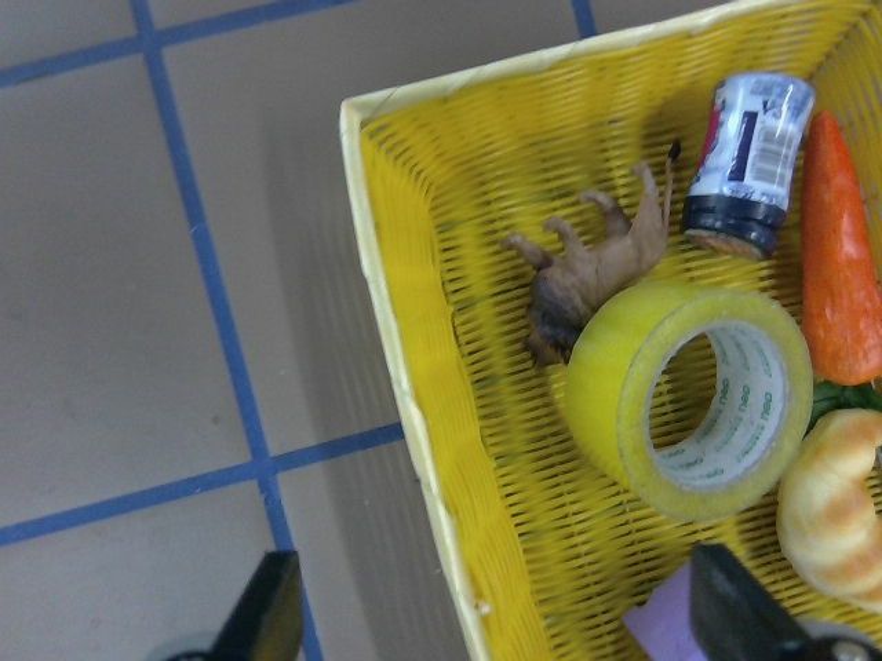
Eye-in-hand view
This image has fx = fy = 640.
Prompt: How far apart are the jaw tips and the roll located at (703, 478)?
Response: approx. 19.3 centimeters

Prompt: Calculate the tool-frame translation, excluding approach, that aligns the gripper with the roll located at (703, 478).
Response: 11.4 centimeters to the right / 3.0 centimeters down

